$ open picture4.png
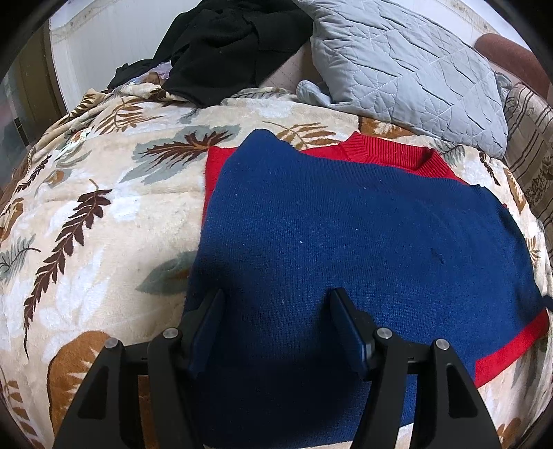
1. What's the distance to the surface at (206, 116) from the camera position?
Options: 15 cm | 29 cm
29 cm
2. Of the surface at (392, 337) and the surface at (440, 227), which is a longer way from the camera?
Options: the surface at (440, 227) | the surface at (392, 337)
the surface at (440, 227)
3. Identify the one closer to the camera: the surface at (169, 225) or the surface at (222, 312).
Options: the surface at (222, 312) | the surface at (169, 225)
the surface at (222, 312)
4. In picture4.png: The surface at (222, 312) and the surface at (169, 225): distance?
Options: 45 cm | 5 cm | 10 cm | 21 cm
10 cm
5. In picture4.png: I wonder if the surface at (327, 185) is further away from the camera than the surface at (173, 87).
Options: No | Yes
No
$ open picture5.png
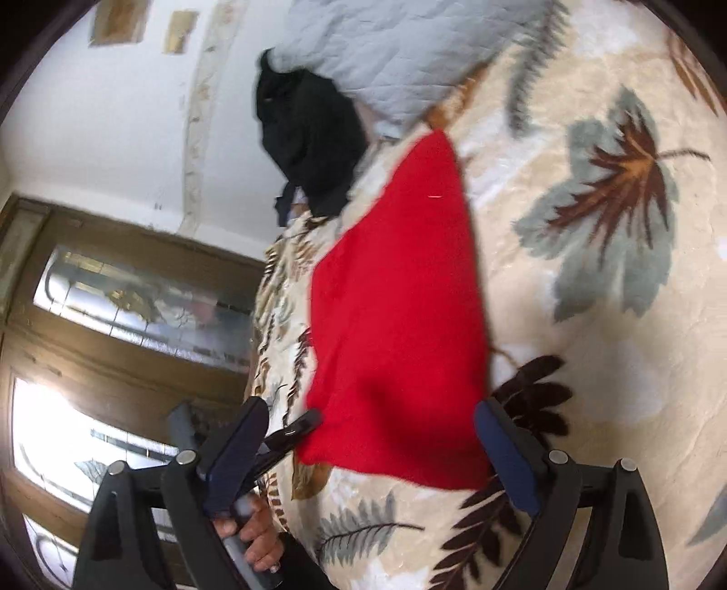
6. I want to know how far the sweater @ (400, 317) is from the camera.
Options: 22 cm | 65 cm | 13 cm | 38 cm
22 cm
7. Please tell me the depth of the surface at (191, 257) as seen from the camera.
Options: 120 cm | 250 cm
120 cm
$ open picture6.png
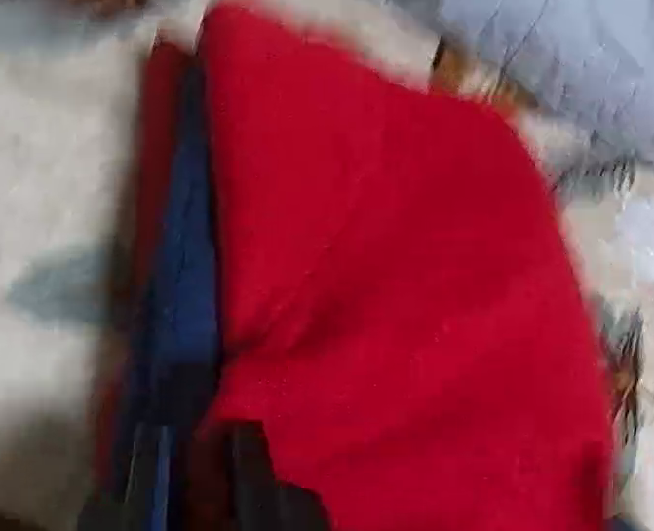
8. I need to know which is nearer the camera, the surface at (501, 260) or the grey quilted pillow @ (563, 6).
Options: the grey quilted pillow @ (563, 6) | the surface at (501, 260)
the surface at (501, 260)
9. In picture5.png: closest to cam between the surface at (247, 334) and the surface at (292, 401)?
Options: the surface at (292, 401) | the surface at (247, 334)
the surface at (292, 401)
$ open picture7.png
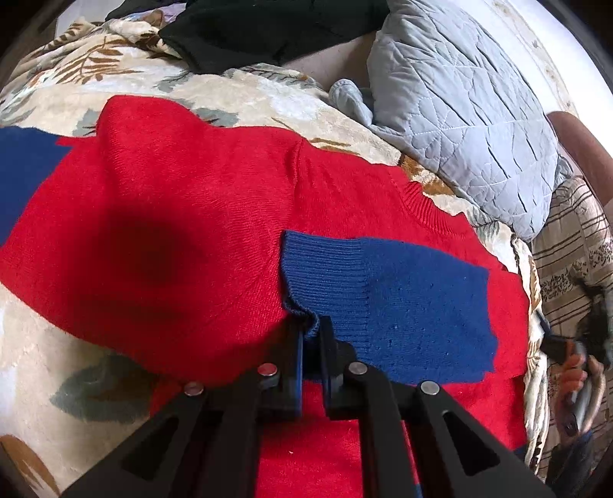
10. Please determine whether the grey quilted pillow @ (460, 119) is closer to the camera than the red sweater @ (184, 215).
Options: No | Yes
No
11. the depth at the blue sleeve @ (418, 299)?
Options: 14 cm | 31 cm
14 cm
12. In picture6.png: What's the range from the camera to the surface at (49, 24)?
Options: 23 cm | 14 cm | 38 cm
23 cm
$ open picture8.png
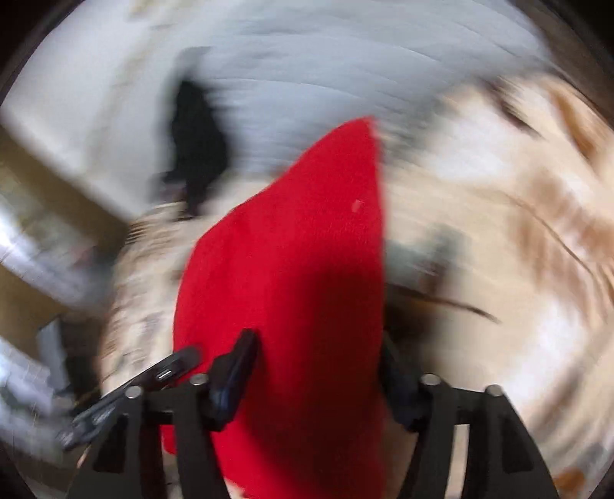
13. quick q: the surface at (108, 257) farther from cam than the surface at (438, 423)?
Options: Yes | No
Yes
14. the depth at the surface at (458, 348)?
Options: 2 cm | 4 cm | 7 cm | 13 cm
13 cm
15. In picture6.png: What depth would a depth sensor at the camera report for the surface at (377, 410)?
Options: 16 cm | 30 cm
16 cm
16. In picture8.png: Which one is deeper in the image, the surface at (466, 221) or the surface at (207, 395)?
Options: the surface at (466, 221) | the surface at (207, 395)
the surface at (466, 221)
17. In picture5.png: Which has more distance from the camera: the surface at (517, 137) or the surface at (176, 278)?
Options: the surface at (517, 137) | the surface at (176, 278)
the surface at (176, 278)
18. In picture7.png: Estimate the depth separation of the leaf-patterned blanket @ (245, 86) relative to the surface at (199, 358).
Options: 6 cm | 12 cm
12 cm
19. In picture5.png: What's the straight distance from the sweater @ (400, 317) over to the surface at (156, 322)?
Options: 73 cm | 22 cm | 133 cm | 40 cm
133 cm
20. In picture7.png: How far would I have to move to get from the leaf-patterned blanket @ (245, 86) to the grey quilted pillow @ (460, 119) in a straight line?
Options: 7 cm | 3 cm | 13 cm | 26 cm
26 cm
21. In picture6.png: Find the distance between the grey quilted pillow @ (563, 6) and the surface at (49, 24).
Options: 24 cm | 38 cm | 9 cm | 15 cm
38 cm
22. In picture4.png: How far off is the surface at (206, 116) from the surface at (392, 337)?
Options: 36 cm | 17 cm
36 cm
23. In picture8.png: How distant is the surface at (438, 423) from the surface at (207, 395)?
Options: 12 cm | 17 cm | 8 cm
8 cm
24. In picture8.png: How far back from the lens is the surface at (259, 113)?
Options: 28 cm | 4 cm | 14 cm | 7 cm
28 cm
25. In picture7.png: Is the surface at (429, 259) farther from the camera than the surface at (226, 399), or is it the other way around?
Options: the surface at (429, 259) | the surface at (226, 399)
the surface at (429, 259)
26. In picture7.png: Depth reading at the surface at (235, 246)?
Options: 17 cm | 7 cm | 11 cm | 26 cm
11 cm
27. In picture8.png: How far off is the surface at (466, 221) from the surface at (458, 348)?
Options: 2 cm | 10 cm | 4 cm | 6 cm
10 cm
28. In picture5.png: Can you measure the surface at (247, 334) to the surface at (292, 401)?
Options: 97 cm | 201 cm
97 cm
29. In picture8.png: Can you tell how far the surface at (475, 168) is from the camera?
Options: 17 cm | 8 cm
17 cm
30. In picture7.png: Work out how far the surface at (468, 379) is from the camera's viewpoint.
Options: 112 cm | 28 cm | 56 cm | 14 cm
14 cm
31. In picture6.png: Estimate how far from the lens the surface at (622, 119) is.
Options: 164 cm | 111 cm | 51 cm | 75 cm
51 cm
